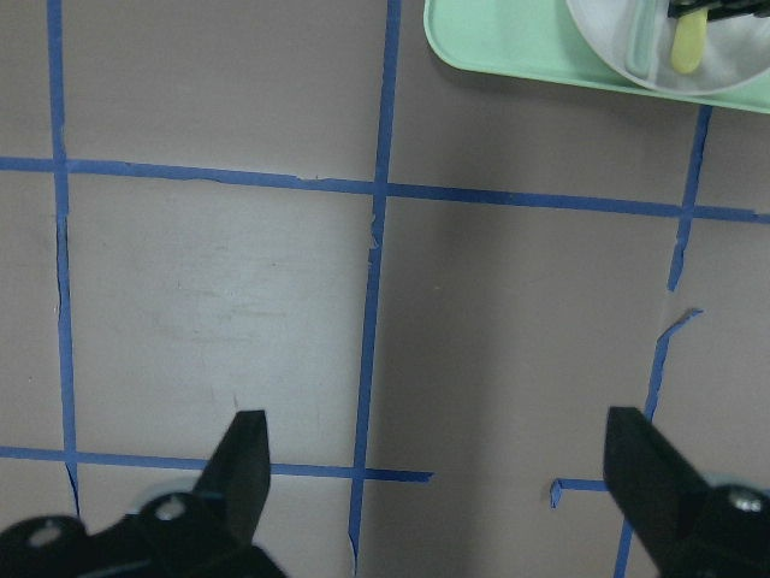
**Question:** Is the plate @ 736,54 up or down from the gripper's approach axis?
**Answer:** Up.

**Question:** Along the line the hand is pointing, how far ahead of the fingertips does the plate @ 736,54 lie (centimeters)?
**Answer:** Around 28.7 centimeters.

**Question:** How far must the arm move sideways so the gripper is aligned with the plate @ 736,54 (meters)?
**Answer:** 0.229 meters to the right.

